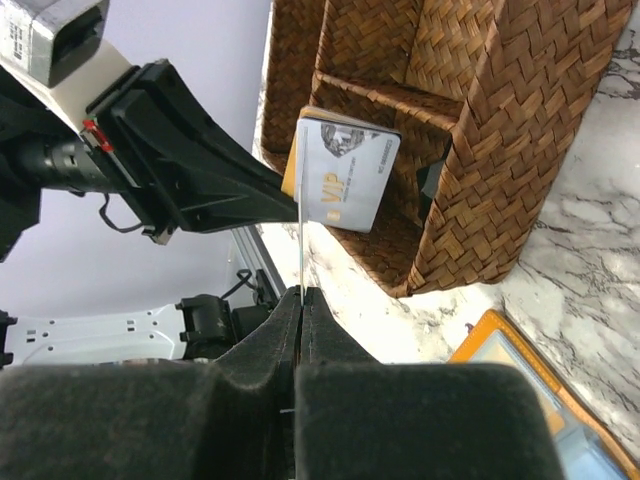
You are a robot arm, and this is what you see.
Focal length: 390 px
**Question:** What's the distance to the point at (318, 453) from the camera position, in mm? Roughly is fine.
**Answer:** 29 mm

**Question:** What's the camera depth reading for the point at (1, 281), in mm? Roughly is fine.
**Answer:** 688 mm

**Question:** Depth reading at the point at (117, 173), in mm? Roughly is fine.
**Answer:** 233 mm

**Question:** Camera distance of the point at (67, 47), in mm? Roughly is fine.
**Answer:** 188 mm

**Question:** What's the camera depth reading for the point at (486, 88), in mm? Roughly is fine.
**Answer:** 161 mm

**Question:** From where the camera stands, is the point at (523, 352) or the point at (48, 81) closer?
**Answer:** the point at (48, 81)

